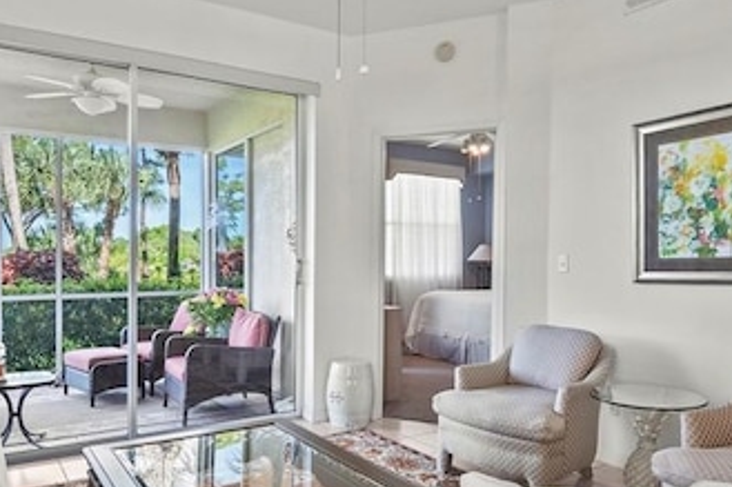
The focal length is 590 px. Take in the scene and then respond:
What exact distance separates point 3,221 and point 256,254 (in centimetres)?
172

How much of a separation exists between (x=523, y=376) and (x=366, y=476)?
5.56 feet

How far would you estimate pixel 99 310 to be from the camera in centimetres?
389

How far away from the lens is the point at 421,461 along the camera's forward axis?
11.5ft

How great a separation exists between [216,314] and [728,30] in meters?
3.48

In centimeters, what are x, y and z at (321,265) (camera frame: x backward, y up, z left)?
(-439, -18, 34)

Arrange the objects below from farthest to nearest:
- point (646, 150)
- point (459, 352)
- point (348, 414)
point (459, 352)
point (348, 414)
point (646, 150)

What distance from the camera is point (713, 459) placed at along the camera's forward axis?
225 cm

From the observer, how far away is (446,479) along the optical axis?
3212mm

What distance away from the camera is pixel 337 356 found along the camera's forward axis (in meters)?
4.45

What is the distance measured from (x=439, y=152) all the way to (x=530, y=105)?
60.8 inches

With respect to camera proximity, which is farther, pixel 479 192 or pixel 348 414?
pixel 479 192

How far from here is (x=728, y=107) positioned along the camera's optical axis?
3.08 metres

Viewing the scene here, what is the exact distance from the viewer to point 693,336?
10.4 feet

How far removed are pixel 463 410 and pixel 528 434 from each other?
1.19 ft

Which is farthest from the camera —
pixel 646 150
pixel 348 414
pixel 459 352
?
pixel 459 352

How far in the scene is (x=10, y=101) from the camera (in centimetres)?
353

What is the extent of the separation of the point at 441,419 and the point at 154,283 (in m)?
2.13

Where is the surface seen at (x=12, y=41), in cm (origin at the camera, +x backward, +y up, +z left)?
(-324, 112, 197)

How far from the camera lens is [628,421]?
335cm

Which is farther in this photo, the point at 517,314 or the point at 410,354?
the point at 410,354

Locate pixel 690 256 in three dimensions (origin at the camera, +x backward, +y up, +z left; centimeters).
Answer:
(-320, -8, -169)
